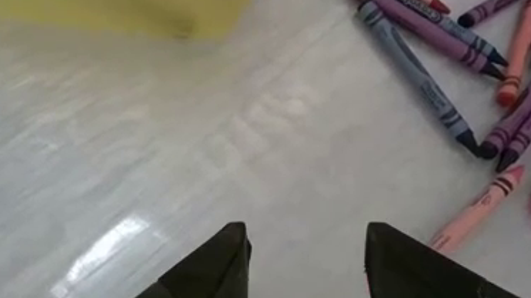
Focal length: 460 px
If this photo were printed and then turned round through a half circle, which side would the pale pink crayon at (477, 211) be on, right or left?
(1) left
(2) right
1
Would pushing the pale pink crayon toward the gripper mean moving it rightward in the camera's view?
(1) no
(2) yes
1
